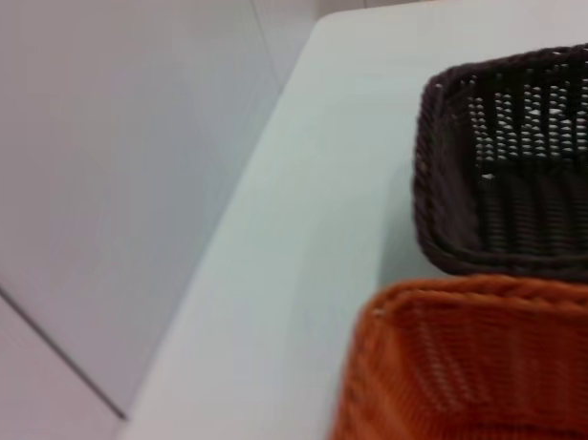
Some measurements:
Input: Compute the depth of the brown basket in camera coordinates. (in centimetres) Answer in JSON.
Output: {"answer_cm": 56.3}
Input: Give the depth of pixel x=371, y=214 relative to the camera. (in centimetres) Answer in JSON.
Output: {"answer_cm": 59.0}
